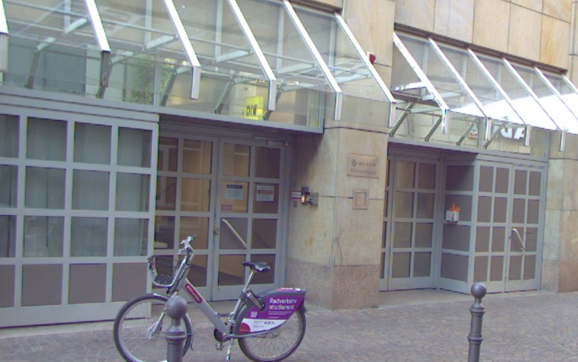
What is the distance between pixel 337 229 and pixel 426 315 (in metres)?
1.62

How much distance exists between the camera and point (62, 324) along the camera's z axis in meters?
6.88

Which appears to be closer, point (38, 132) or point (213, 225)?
point (38, 132)

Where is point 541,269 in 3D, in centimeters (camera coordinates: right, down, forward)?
(471, 158, 1181)

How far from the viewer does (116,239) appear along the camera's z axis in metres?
7.44

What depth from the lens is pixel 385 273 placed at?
35.0ft

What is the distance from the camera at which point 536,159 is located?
38.5ft

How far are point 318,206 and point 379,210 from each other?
2.23 meters

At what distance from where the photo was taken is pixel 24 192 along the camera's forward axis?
6.84 meters

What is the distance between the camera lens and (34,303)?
22.3 ft

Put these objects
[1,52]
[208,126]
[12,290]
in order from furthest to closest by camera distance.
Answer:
[208,126]
[12,290]
[1,52]

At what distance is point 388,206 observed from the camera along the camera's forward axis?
35.1 feet

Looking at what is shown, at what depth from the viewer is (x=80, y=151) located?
23.7 ft

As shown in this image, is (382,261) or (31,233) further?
(382,261)

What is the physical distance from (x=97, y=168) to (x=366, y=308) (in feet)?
13.0

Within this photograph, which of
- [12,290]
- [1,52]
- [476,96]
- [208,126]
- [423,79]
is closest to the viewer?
[1,52]

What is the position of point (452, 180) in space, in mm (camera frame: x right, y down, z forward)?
(2848, -10, 11116)

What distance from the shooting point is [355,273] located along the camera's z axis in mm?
8841

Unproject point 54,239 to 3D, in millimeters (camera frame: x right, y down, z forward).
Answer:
(-2552, 618, 7103)

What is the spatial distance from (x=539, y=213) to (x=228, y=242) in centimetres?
619

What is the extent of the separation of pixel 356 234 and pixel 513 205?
159 inches

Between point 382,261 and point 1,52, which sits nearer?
point 1,52

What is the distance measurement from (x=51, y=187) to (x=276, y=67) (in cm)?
305
